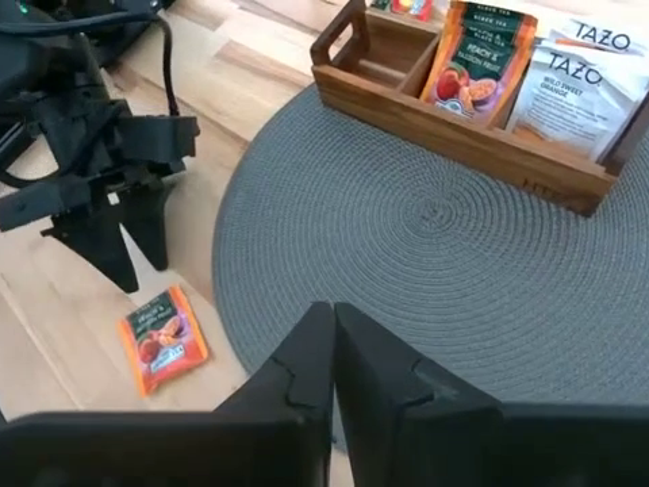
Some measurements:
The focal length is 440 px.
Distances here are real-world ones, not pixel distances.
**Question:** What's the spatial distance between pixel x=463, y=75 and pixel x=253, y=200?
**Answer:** About 19.8 centimeters.

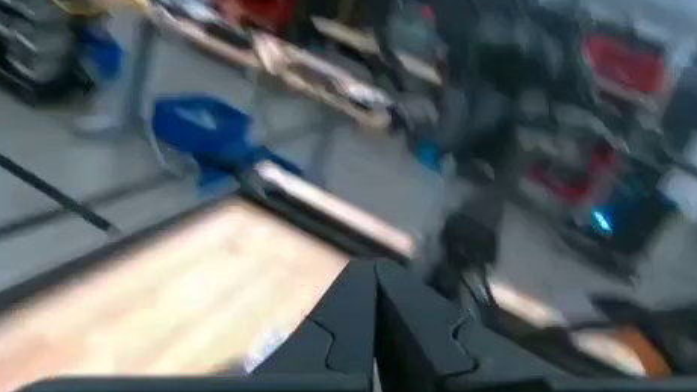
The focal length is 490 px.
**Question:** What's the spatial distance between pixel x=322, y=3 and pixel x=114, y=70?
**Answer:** About 217.6 centimeters.

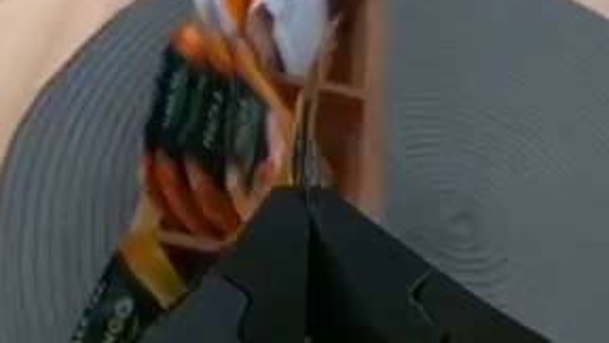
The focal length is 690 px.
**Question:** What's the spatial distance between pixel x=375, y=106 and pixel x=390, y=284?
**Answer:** About 19.1 centimeters.

